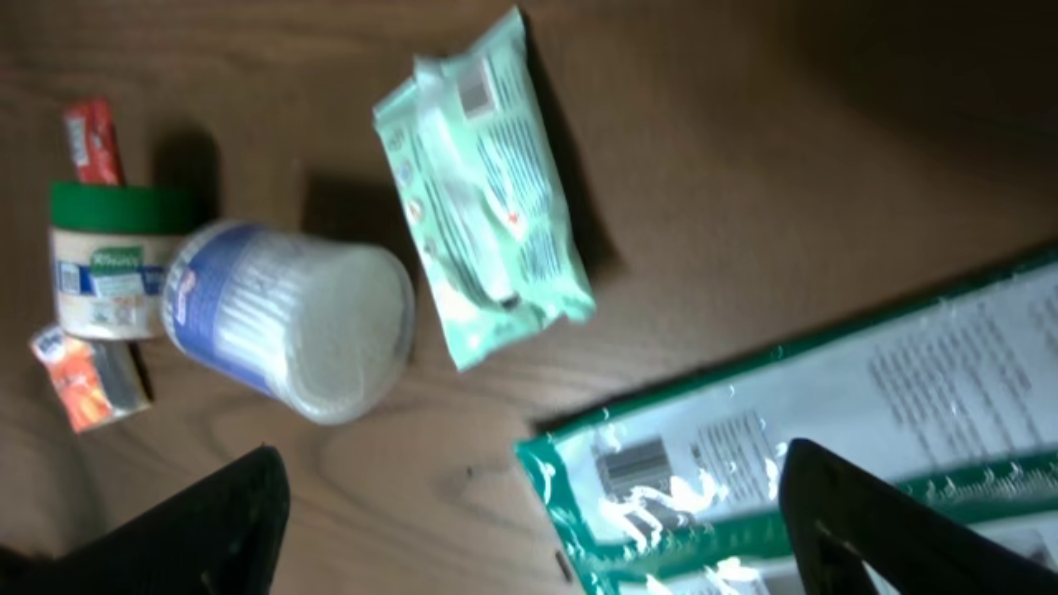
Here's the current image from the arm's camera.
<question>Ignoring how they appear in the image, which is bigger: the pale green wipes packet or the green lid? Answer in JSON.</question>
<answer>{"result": "pale green wipes packet"}</answer>
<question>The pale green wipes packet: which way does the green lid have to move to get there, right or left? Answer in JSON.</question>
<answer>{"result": "right"}</answer>
